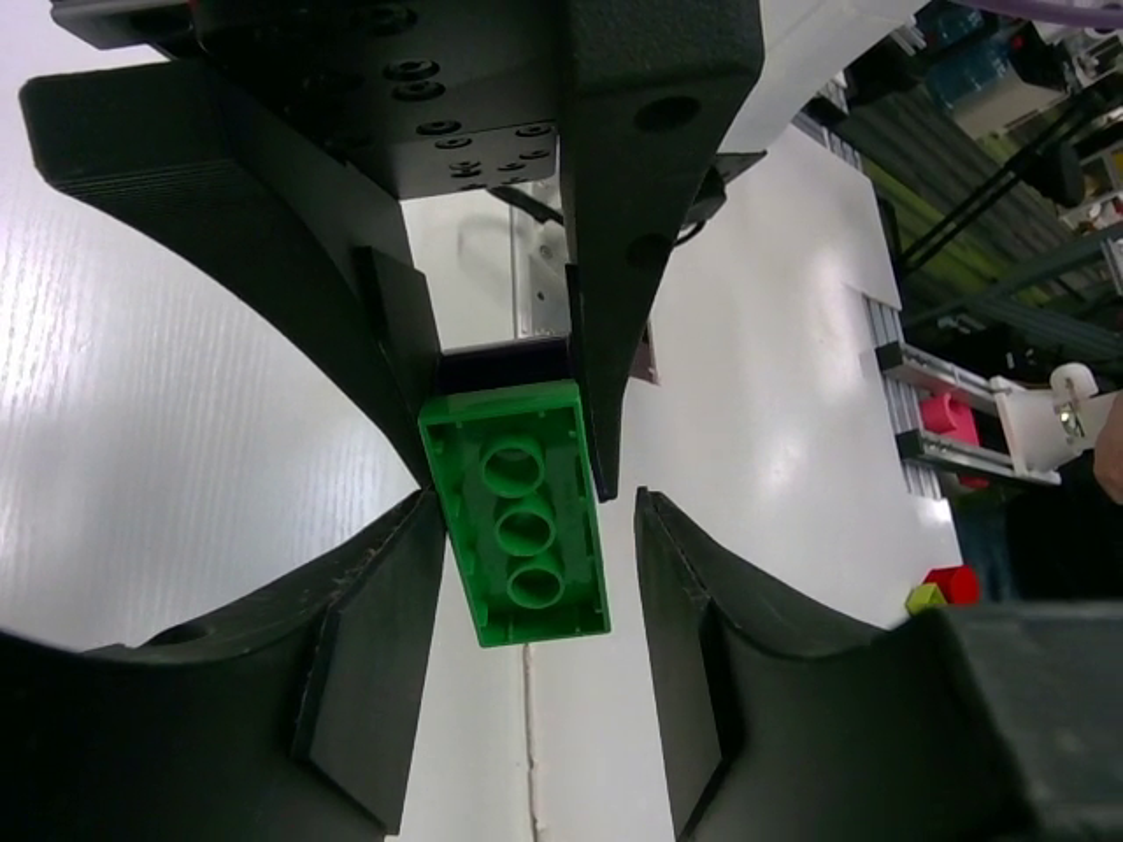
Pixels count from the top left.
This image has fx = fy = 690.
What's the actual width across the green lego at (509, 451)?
3.2 centimetres
